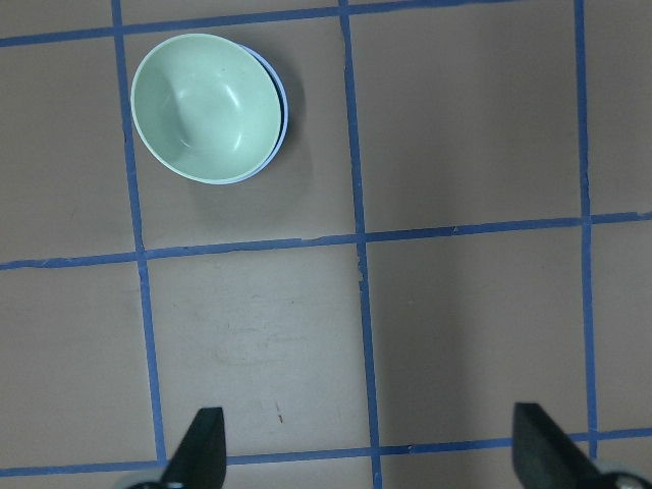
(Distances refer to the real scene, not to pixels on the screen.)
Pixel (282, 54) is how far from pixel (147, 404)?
0.413 meters
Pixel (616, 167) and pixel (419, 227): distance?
0.217 meters
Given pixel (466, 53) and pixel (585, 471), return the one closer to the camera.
Pixel (585, 471)
